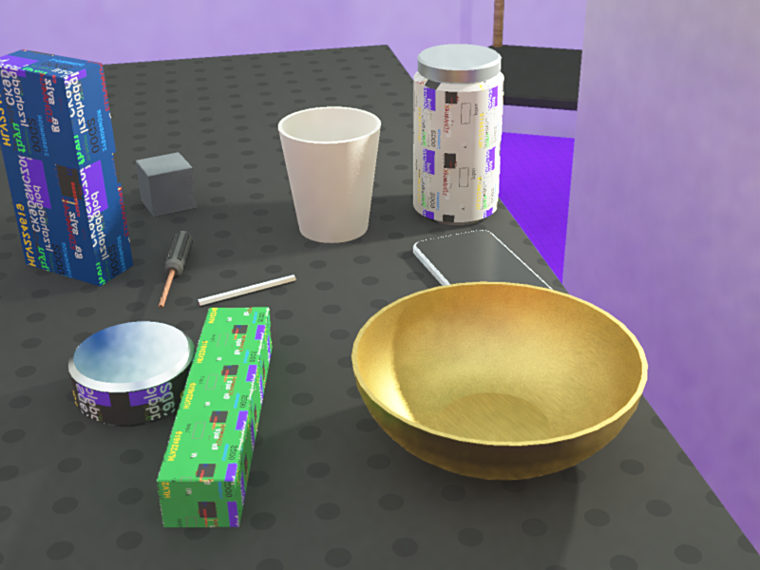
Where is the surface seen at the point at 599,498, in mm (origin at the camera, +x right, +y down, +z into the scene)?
(132, 128, 605)

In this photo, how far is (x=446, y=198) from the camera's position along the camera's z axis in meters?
0.912

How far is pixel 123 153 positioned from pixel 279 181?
0.196 meters

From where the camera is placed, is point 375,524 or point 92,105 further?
point 92,105

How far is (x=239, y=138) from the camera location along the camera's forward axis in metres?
1.131

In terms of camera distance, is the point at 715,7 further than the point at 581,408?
Yes

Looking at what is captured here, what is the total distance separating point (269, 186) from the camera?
3.325 feet

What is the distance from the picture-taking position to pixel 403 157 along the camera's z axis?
107.6cm

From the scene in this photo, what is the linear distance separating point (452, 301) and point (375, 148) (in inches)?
8.58

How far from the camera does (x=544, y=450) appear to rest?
1.833 feet

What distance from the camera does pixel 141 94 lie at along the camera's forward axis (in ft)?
4.158

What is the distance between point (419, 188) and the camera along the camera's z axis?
0.928 m

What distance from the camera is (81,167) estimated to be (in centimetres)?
78.7

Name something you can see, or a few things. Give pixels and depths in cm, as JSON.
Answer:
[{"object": "cube", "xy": [166, 184], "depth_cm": 94.5}]

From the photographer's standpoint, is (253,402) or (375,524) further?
(253,402)

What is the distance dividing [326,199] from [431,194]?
10.3 cm

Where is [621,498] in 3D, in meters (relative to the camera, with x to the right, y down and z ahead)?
(0.145, 0.128, 0.605)

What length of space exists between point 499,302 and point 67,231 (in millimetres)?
364
